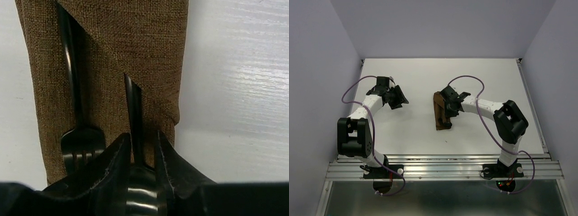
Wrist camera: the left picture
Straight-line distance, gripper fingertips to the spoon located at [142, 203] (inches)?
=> 1.7
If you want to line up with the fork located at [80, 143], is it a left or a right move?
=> left
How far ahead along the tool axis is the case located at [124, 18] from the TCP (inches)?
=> 0.9
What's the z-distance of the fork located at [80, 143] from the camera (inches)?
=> 6.3
